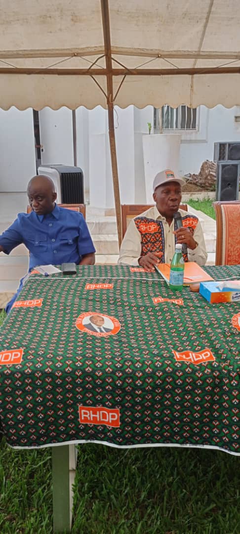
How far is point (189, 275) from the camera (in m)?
2.033
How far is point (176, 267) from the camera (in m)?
1.811
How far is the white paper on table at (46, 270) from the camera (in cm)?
217.6
